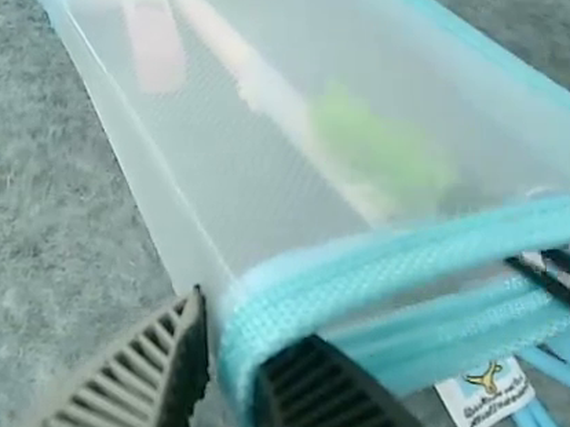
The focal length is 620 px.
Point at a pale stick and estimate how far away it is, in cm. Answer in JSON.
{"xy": [256, 83], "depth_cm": 20.1}
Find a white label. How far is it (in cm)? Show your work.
Position in the image: (478, 397)
Opposite edges: (449, 415), (525, 374)
Size in the image = √((525 − 449)² + (415 − 374)²) = 86 px
Real size ≈ 2.5 cm
Distance from the camera = focal length × real size / size in the image = 620 × 2.5 / 86 = 18.0 cm
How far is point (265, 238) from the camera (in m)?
0.160
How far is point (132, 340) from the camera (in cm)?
11.1
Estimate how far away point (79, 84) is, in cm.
20.1
